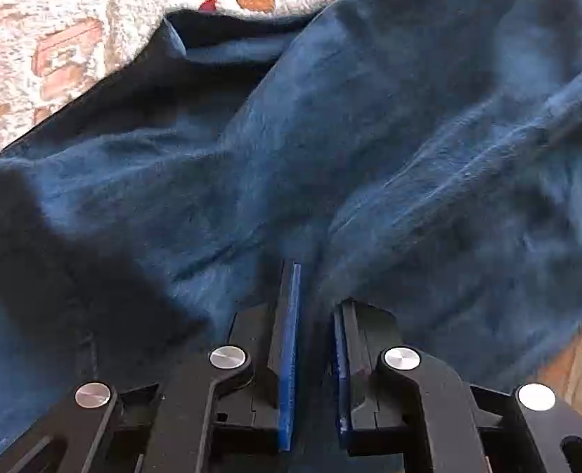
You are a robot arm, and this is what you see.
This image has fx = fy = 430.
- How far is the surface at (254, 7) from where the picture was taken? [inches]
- 9.2 inches
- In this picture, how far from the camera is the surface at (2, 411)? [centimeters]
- 11.7 centimeters
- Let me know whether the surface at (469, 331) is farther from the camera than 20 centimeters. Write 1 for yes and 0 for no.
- 0
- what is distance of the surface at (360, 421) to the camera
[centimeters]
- 7.0 centimeters
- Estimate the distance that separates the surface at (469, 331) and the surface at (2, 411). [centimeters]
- 16.8 centimeters
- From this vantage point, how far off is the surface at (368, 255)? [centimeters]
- 10.9 centimeters
